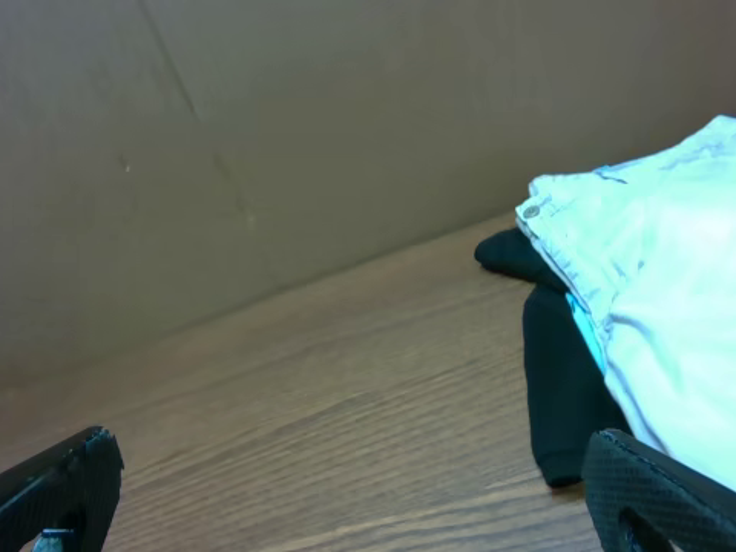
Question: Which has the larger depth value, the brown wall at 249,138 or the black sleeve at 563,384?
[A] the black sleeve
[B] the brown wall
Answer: [B] the brown wall

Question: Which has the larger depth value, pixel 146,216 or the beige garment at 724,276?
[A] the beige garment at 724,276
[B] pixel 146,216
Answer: [B] pixel 146,216

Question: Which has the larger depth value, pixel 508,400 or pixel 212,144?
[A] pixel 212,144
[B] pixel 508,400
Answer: [A] pixel 212,144

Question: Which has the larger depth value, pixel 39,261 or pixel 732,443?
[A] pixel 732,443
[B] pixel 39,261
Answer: [B] pixel 39,261

